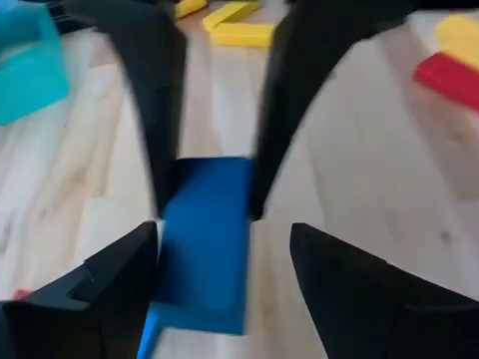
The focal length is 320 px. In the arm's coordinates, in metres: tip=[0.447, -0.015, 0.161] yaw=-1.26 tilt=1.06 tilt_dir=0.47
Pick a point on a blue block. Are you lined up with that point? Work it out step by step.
Blue block: at (199, 302)
Going straight down, the gripper lands at: (226, 239)
Offset right in the image ≈ -0.010 m
Offset up in the image ≈ -0.021 m
Image right, in the arm's axes = (cos(yaw), sin(yaw)) = (cos(-1.26), sin(-1.26)) = (0.306, -0.952)
Image up, in the arm's axes = (-sin(yaw), cos(yaw)) = (0.952, 0.306)
Move = offset right × image right + offset up × image up = -0.010 × (0.306, -0.952) + (-0.021) × (0.952, 0.306) = (-0.023, 0.003) m
Goal = tip + move = (0.447, -0.015) + (-0.023, 0.003) = (0.424, -0.012) m
Distance to move = √((-0.023)² + 0.003²) = 0.023 m
Lined up (within 0.02 m)? 0.023 ≥ 0.02, so no
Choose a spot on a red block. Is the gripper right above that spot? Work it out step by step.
Red block: at (443, 74)
Going straight down, the gripper lands at: (226, 239)
Offset right in the image ≈ 0.188 m
Offset up in the image ≈ 0.206 m
Image right, in the arm's axes = (cos(yaw), sin(yaw)) = (cos(-1.26), sin(-1.26)) = (0.306, -0.952)
Image up, in the arm's axes = (-sin(yaw), cos(yaw)) = (0.952, 0.306)
Move = offset right × image right + offset up × image up = 0.188 × (0.306, -0.952) + 0.206 × (0.952, 0.306) = (0.254, -0.116) m
Goal = tip + move = (0.447, -0.015) + (0.254, -0.116) = (0.701, -0.131) m
Distance to move = √(0.254² + (-0.116)²) = 0.279 m
Lined up (within 0.02 m)? 0.279 ≥ 0.02, so no
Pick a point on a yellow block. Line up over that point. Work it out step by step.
Yellow block: at (230, 34)
Going straight down, the gripper lands at: (226, 239)
Offset right in the image ≈ 0.004 m
Offset up in the image ≈ 0.341 m
Image right, in the arm's axes = (cos(yaw), sin(yaw)) = (cos(-1.26), sin(-1.26)) = (0.306, -0.952)
Image up, in the arm's axes = (-sin(yaw), cos(yaw)) = (0.952, 0.306)
Move = offset right × image right + offset up × image up = 0.004 × (0.306, -0.952) + 0.341 × (0.952, 0.306) = (0.326, 0.101) m
Goal = tip + move = (0.447, -0.015) + (0.326, 0.101) = (0.773, 0.086) m
Distance to move = √(0.326² + 0.101²) = 0.341 m
Lined up to begin with (within 0.02 m)? 0.341 ≥ 0.02, so no
